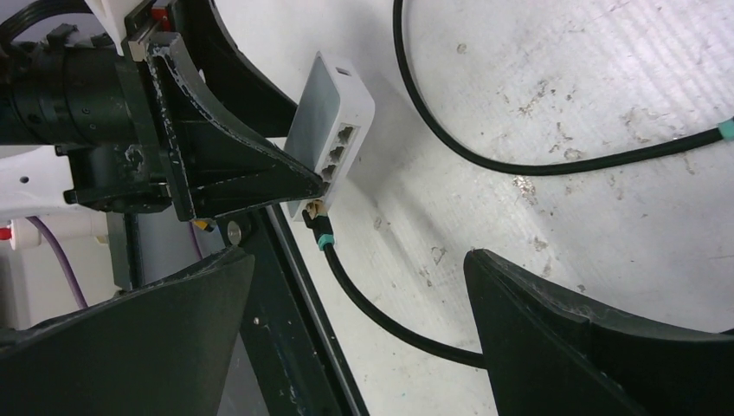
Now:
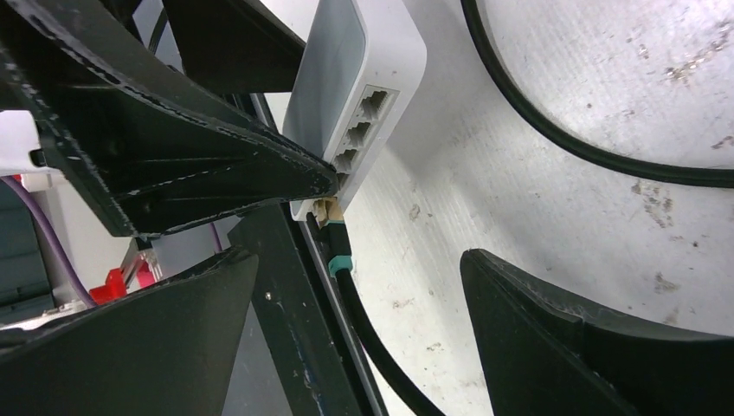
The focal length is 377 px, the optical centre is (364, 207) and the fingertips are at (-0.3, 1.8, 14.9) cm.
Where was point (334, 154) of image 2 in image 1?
[321, 168]
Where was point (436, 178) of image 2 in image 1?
[390, 195]
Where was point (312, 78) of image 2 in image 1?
[303, 125]
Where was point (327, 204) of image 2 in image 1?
[316, 205]
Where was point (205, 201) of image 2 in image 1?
[235, 200]
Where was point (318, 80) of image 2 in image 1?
[308, 125]
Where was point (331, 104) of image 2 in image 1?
[318, 138]
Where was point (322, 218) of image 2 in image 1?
[313, 214]
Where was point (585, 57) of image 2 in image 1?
[476, 104]
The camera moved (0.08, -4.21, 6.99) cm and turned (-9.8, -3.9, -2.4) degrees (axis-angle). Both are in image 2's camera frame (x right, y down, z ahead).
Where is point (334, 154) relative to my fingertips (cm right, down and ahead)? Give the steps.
In image 1: (321, 168)
Lens distortion: small
Without the rotation = (321, 168) rotated by (9.8, 3.9, 2.4) degrees = (349, 100)
Shift in y = 100 − 154 = -54 px
Pixels from centre = 100 − 207 = -107 px
Depth = (focal length × move down − pixels from centre × move ahead) ÷ shift = (377 × (-4.21) − (-107) × 6.99) ÷ (-54) = (-1587.17 − (-747.93)) ÷ (-54) = -839.24 ÷ (-54) = 15.5 cm
Right of the camera = (x − centre x) × depth ÷ focal length = (334 − 364) × 15.5 ÷ 377 = -1.2 cm
Down from the camera = (y − centre y) × depth ÷ focal length = (154 − 207) × 15.5 ÷ 377 = -2.2 cm
Offset = (right, down, depth) − fingertips = (-1.2, -2.2, 15.5) − (-0.3, 1.8, 14.9) = (-0.9, -4.0, 0.6) cm
Between the fingers? no
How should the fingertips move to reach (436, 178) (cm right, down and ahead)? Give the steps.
In image 1: (390, 195)
Lens distortion: small
Without the rotation = (390, 195) rotated by (9.8, 3.9, 2.4) degrees = (419, 131)
Shift in y = 131 − 178 = -47 px
Pixels from centre = 131 − 207 = -76 px
Depth = (focal length × move down − pixels from centre × move ahead) ÷ shift = (377 × (-4.21) − (-76) × 6.99) ÷ (-47) = (-1587.17 − (-531.24)) ÷ (-47) = -1055.93 ÷ (-47) = 22.5 cm
Right of the camera = (x − centre x) × depth ÷ focal length = (436 − 364) × 22.5 ÷ 377 = 4.3 cm
Down from the camera = (y − centre y) × depth ÷ focal length = (178 − 207) × 22.5 ÷ 377 = -1.7 cm
Offset = (right, down, depth) − fingertips = (4.3, -1.7, 22.5) − (-0.3, 1.8, 14.9) = (4.6, -3.5, 7.6) cm
Between the fingers? no
